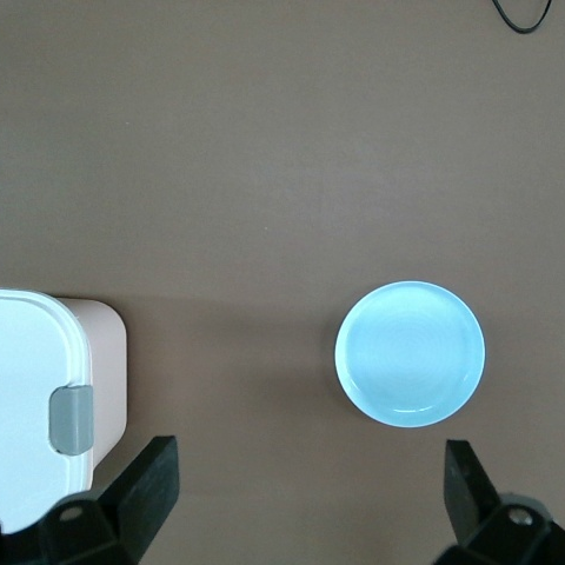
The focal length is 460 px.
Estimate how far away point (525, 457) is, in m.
0.592
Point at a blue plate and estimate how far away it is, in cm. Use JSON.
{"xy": [409, 350], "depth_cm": 57.8}
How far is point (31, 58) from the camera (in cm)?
55.5
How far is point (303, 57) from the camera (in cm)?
55.4
